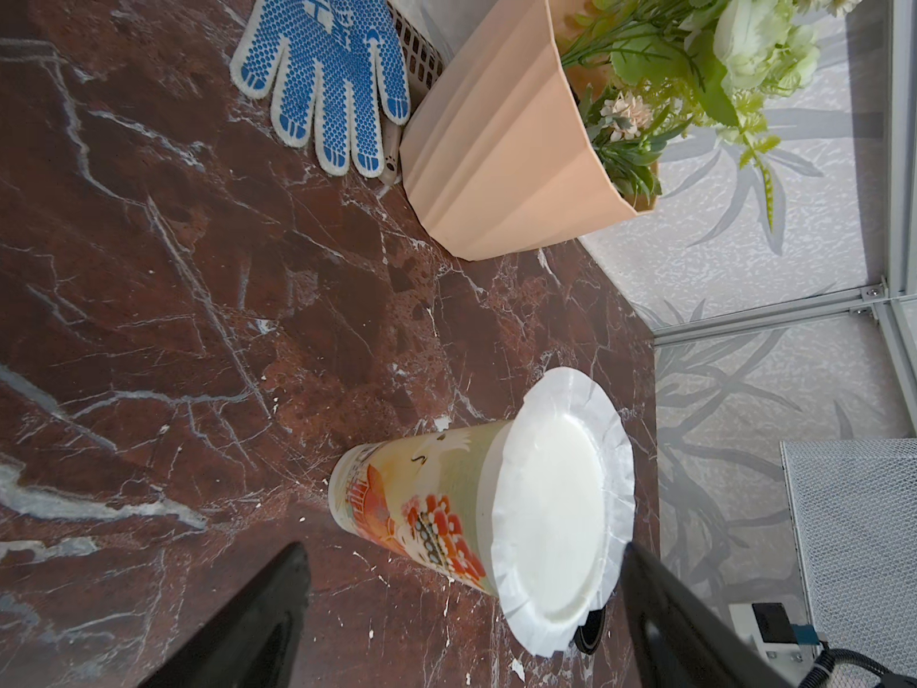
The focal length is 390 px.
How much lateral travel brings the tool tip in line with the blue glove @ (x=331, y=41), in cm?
12 cm to the left
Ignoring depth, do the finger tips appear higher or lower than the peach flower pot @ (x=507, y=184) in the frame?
lower
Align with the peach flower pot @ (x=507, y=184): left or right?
right
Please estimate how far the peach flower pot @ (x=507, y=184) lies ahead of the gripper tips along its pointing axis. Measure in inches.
10 in
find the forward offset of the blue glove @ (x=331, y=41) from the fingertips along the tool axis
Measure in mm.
347 mm
